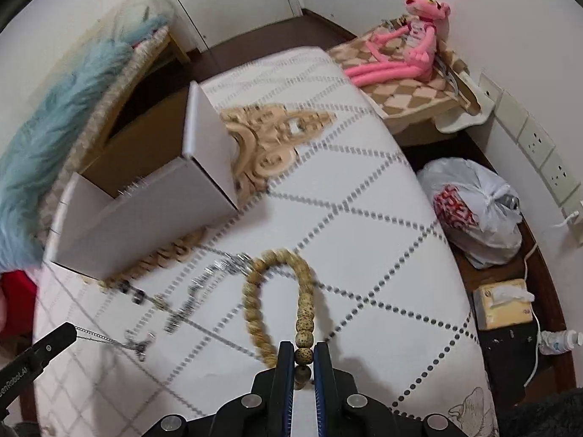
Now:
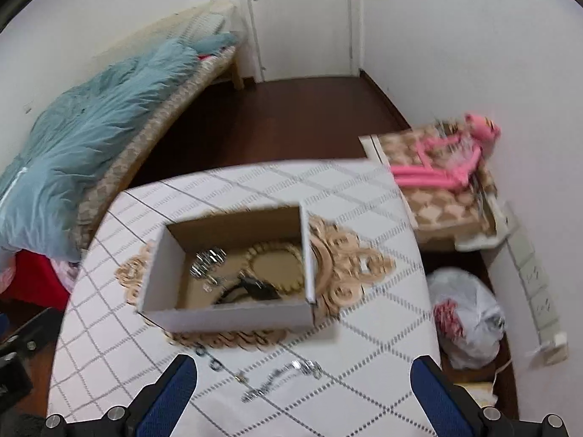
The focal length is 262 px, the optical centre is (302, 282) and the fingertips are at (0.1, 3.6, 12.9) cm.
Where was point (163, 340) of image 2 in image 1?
[97, 292]
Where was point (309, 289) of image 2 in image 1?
[188, 143]
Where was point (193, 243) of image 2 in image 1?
[114, 181]
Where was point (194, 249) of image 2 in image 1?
[115, 187]
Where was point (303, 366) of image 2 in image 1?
[228, 264]
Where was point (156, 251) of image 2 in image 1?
[69, 198]
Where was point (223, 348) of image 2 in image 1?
[144, 275]
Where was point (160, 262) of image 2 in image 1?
[75, 208]
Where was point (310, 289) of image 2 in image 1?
[190, 143]
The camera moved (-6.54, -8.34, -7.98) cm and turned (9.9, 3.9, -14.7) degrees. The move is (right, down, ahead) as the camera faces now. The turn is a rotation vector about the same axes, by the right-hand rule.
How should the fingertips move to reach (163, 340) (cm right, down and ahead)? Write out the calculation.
In image 1: (97, 292)
Lens distortion: too large to triangulate
Estimated depth: about 28.6 cm
Right of the camera: about -17.3 cm
Down from the camera: about 7.2 cm
From the fingertips = (right, down, depth) - fingertips = (-17.3, 7.2, 28.6) - (0.1, 3.6, 12.9) = (-17.4, 3.6, 15.7) cm
Is that point where the fingertips would close? no
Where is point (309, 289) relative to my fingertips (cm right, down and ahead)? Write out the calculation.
In image 1: (188, 143)
Lens distortion: too large to triangulate
Estimated depth: about 22.5 cm
Right of the camera = (x - centre x) * depth / focal length = (309 - 302) * 22.5 / 262 = 0.6 cm
Down from the camera = (y - centre y) * depth / focal length = (289 - 282) * 22.5 / 262 = 0.6 cm
From the fingertips = (right, down, depth) - fingertips = (0.6, 0.6, 22.5) - (0.1, 3.6, 12.9) = (0.5, -3.0, 9.6) cm
Is that point where the fingertips would close? no
